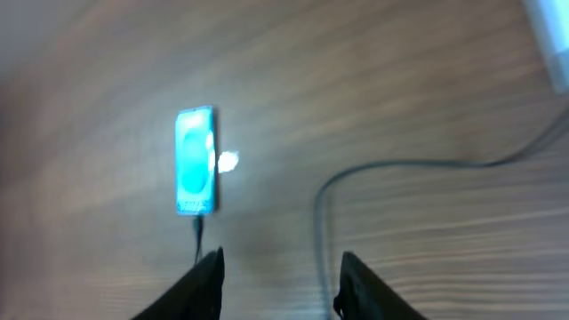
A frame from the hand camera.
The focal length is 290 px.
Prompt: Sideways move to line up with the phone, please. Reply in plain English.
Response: 123mm to the left.

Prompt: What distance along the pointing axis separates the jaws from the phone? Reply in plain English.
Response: It's 309mm.

